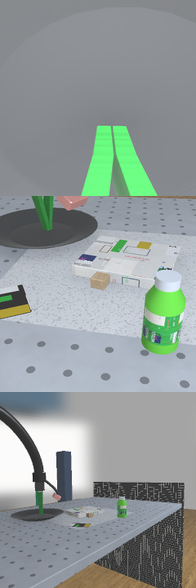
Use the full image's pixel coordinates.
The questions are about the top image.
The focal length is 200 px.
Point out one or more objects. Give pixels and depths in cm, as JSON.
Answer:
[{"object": "plate", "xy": [83, 74], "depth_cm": 9.6}]

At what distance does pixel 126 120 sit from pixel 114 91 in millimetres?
21

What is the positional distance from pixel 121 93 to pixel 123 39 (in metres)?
0.028

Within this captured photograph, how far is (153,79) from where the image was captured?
9.8 cm

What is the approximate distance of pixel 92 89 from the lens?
3.97 inches

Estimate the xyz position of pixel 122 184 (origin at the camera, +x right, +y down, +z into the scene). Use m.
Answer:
(0.009, 0.033, 0.075)

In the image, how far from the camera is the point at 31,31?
0.085 meters

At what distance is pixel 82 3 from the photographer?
78 mm

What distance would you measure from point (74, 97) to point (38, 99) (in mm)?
19

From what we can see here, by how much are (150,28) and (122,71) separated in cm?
2.3

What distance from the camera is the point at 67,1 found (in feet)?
0.253

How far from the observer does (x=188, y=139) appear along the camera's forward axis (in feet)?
0.392

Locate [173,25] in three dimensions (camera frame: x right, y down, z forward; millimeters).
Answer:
(32, -30, 84)

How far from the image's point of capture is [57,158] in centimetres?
13.1

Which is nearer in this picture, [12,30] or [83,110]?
[12,30]

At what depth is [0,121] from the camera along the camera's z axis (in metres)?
0.114
